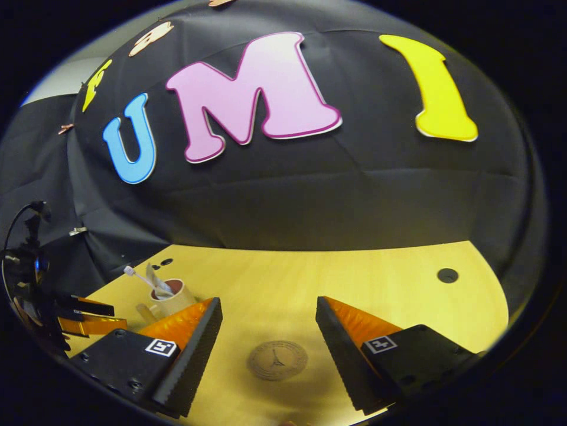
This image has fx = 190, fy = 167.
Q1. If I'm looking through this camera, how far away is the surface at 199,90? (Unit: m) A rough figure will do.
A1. About 0.32 m

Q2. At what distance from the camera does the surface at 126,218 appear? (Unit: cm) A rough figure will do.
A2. About 63 cm

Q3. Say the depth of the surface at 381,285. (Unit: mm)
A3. About 301 mm

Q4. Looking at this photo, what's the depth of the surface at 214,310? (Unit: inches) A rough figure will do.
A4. About 5 in

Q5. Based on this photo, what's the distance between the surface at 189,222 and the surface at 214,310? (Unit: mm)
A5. About 486 mm

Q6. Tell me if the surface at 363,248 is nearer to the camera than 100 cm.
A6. Yes

